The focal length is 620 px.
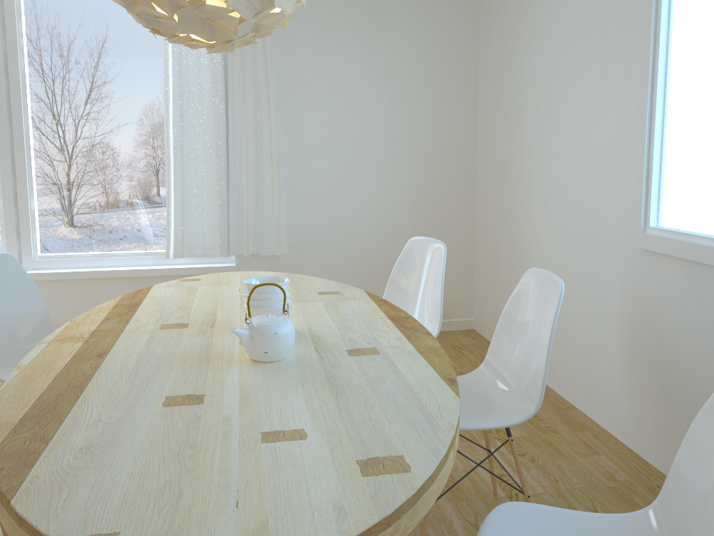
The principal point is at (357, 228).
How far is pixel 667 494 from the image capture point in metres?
1.33

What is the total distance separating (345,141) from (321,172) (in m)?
0.27

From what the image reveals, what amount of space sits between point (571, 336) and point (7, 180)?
3.50 meters

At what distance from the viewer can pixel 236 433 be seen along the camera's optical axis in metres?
1.26

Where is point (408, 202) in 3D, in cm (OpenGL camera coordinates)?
(37, 19, -434)

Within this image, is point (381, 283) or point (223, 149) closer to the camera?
point (223, 149)

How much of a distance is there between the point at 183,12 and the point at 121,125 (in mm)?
2649

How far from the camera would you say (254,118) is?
4.00m

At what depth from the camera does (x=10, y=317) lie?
2.46m

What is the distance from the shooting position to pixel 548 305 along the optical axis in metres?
2.00

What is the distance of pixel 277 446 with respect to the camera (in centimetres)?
120

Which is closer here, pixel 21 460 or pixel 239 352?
pixel 21 460

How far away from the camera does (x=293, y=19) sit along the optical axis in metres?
4.05

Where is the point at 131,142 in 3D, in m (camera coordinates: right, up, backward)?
(-1.48, 0.57, -4.05)

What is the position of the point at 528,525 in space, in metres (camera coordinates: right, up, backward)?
(0.38, -0.66, -1.38)

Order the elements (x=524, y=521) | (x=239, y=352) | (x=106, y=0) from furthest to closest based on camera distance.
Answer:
(x=106, y=0), (x=239, y=352), (x=524, y=521)

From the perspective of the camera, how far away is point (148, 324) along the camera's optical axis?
80.8 inches

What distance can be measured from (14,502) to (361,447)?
1.96 feet

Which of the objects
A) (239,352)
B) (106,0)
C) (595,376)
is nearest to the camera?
(239,352)

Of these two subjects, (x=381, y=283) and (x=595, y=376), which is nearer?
(x=595, y=376)

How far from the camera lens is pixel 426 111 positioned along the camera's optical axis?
429cm

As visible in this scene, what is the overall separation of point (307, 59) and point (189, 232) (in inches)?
54.0

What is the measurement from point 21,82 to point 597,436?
385cm
